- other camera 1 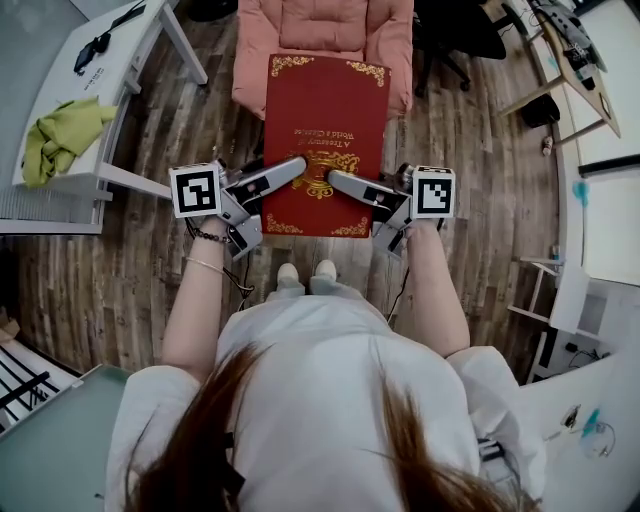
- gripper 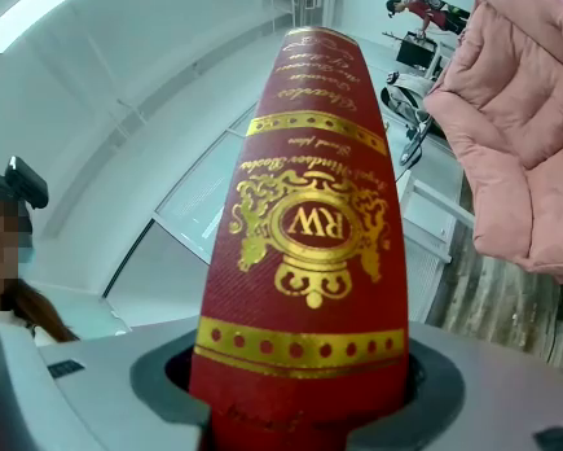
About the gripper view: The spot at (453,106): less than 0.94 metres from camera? yes
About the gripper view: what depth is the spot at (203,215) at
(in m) 1.58
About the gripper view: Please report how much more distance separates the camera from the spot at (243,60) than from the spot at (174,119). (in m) 0.30
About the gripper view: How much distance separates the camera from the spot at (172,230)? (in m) 1.56
